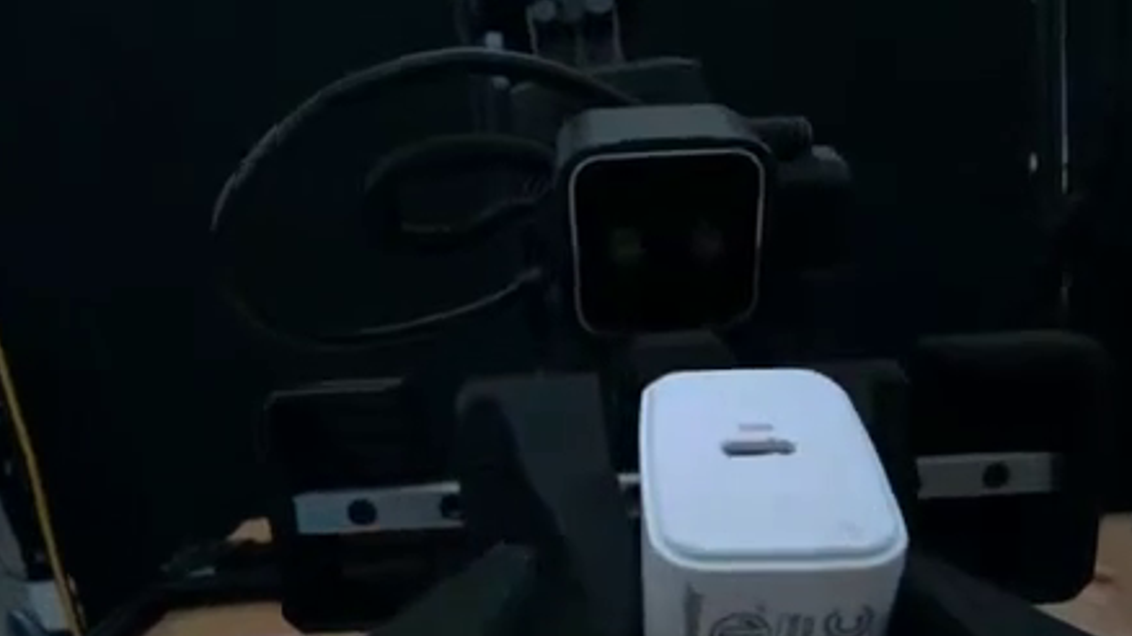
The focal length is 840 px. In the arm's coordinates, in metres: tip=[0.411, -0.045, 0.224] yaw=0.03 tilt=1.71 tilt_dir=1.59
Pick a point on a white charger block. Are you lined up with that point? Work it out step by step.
White charger block: at (771, 510)
Going straight down, the gripper lands at: (690, 575)
Error right in the picture: about 0.009 m
Error up in the picture: about -0.015 m (measured in the arm's xy plane; from this camera angle, the point appears above the landing spot)
Picture right, in the arm's axes = (cos(yaw), sin(yaw)) = (cos(0.03), sin(0.03)) = (1.000, 0.030)
Picture up, in the arm's axes = (-sin(yaw), cos(yaw)) = (-0.030, 1.000)
Move = error right * picture right + error up * picture up = 0.009 * (1.000, 0.030) + (-0.015) * (-0.030, 1.000) = (0.009, -0.015) m
New position = tip + move = (0.411, -0.045) + (0.009, -0.015) = (0.420, -0.060) m
Distance to move = sqrt(0.009^2 + (-0.015)^2) = 0.017 m
Lined up (within 0.02 m)? 0.017 < 0.02, so yes
